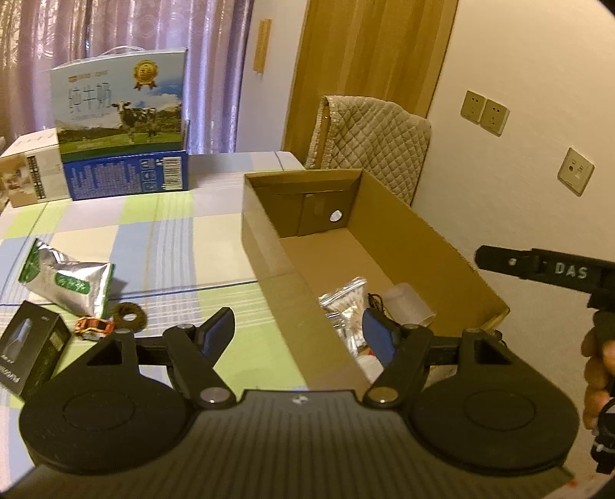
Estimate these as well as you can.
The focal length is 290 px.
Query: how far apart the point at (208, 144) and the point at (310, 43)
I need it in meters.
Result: 1.013 m.
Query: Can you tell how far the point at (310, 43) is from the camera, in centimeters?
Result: 60.6 cm.
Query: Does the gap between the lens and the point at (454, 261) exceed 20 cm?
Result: Yep.
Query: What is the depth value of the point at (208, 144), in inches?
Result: 57.8 in.
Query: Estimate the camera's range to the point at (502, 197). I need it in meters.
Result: 0.648 m.
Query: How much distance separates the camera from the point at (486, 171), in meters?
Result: 0.689 m.
